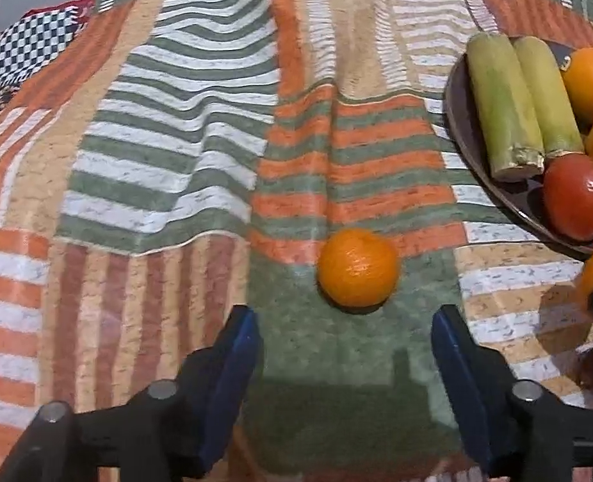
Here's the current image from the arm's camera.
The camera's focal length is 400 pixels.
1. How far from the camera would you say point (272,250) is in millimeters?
190 millimeters
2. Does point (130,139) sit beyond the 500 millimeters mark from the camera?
No
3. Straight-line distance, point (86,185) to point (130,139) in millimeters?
38 millimeters
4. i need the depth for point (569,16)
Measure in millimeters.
305 millimeters
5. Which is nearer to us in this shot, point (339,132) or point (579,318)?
Point (579,318)
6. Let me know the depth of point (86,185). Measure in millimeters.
188 millimeters
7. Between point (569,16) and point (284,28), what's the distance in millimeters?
328 millimeters
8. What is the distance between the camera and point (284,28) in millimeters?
255 millimeters
